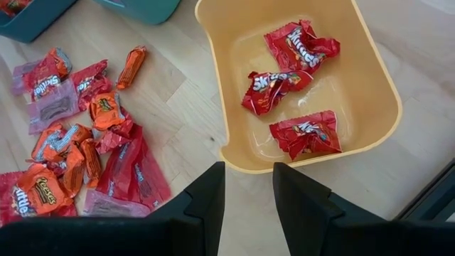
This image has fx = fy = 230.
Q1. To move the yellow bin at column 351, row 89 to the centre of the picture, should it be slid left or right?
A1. Left

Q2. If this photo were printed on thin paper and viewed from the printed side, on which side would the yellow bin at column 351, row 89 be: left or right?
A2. Right

